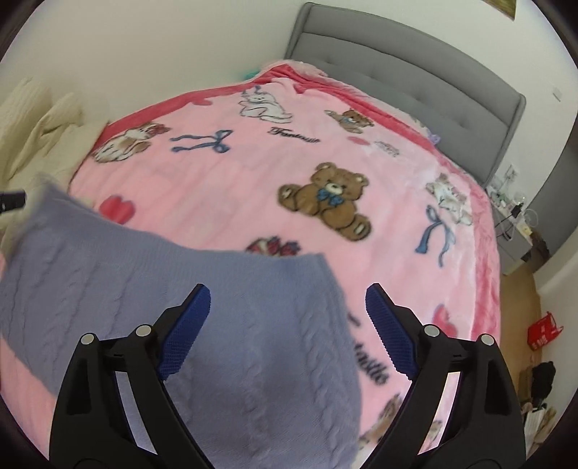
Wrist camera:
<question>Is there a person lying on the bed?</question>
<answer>No</answer>
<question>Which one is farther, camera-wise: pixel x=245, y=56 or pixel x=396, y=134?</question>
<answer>pixel x=245, y=56</answer>
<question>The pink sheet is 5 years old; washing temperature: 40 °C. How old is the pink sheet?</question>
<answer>5 years</answer>
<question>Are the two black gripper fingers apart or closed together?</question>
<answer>Apart</answer>
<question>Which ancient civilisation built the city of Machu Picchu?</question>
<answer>The Inca</answer>
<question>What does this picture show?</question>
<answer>A robot's gripper is over a bed with a pink sheet printed with teddy bears and bows, with a greyish-blue cloth lying on top of it.</answer>
